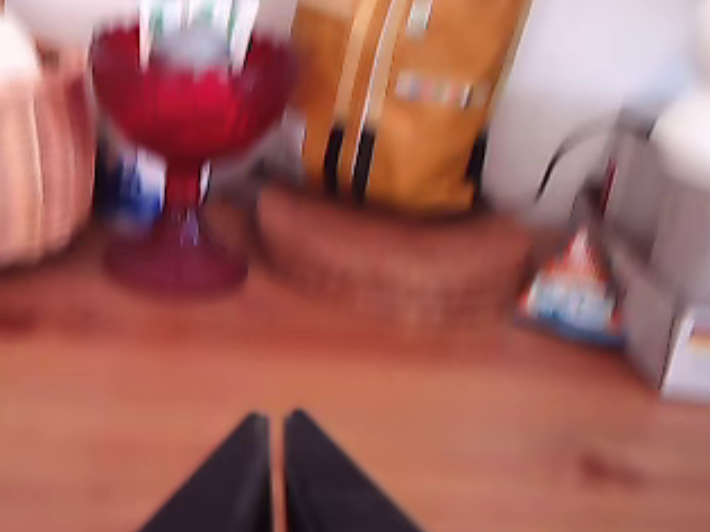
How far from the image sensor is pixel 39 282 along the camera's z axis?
0.605m

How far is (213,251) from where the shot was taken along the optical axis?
2.146 feet

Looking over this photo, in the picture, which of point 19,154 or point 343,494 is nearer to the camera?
point 343,494

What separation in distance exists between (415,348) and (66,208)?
232mm

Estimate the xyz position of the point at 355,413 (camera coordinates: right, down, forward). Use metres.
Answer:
(0.000, 0.076, 0.532)

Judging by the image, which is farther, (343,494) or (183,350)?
(183,350)

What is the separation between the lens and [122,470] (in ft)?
1.484

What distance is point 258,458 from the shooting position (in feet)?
0.382

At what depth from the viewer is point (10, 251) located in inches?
23.67

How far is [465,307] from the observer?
2.107ft

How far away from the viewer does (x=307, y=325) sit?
608 millimetres

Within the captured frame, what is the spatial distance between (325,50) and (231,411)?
0.856ft

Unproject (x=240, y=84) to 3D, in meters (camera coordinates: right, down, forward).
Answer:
(-0.066, -0.106, 0.585)

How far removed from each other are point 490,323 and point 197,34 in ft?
0.824

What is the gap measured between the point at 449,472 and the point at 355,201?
0.244 metres

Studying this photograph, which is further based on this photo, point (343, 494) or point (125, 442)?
point (125, 442)

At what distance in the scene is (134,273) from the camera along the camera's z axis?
0.619 m

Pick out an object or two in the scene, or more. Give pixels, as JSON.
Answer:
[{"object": "red glass footed dish", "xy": [188, 109]}]
